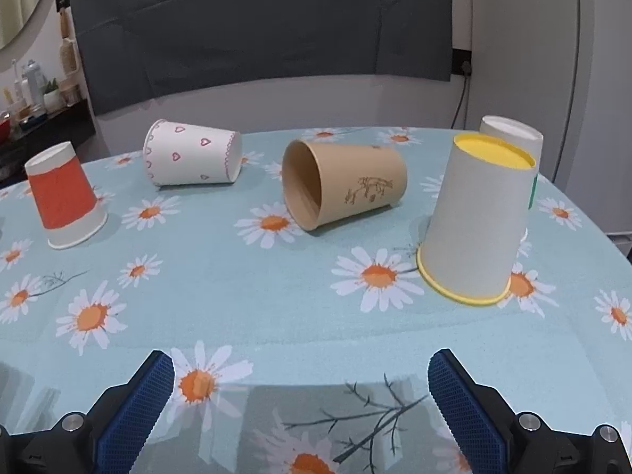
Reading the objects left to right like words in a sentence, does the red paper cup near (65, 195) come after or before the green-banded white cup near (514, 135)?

before

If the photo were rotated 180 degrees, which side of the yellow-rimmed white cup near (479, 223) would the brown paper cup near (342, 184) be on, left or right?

right

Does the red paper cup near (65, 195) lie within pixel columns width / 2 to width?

no

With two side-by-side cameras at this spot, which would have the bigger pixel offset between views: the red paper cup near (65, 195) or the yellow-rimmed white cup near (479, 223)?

the yellow-rimmed white cup

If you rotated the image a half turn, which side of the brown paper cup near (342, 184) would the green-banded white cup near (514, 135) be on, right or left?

left

